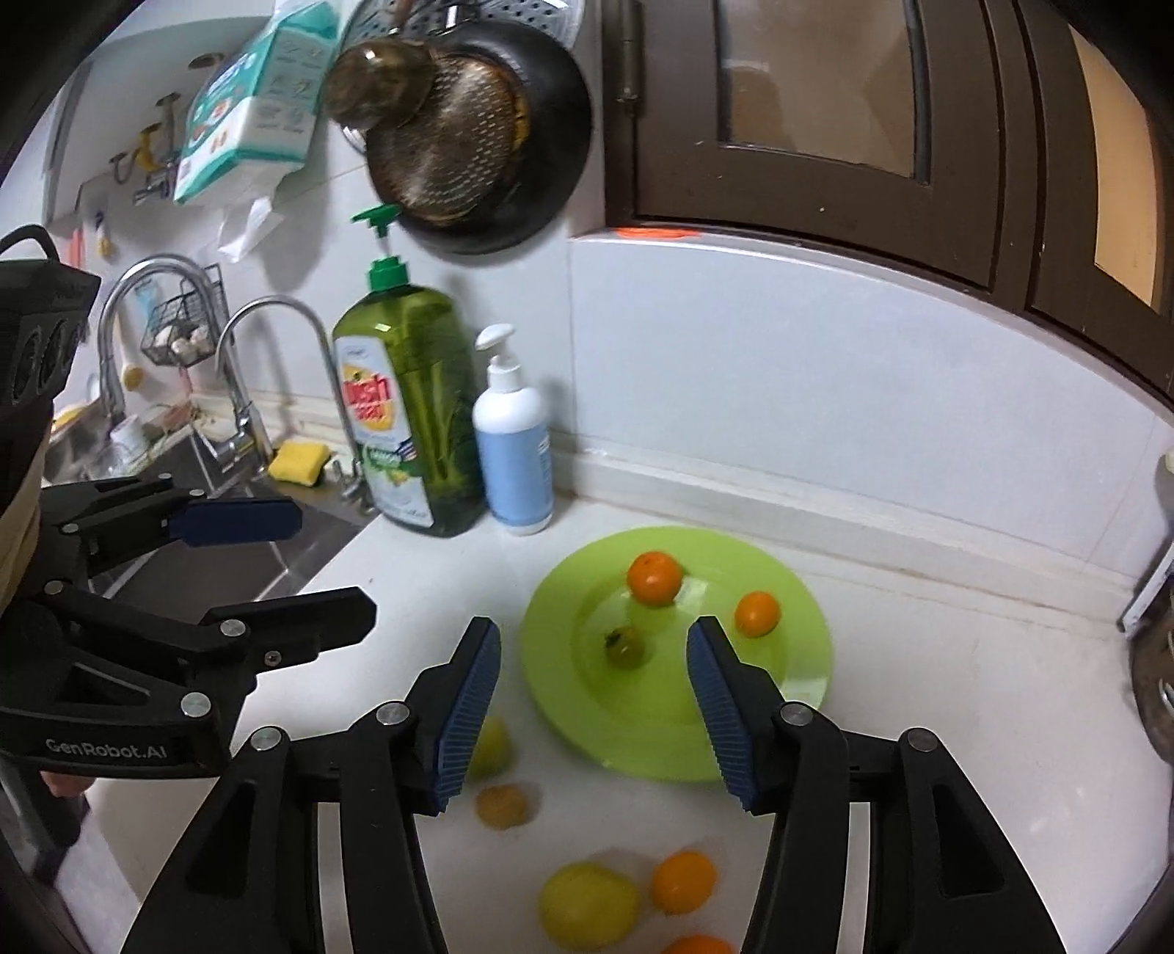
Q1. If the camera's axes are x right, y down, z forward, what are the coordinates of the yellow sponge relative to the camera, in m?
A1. (-0.392, -0.056, 0.513)

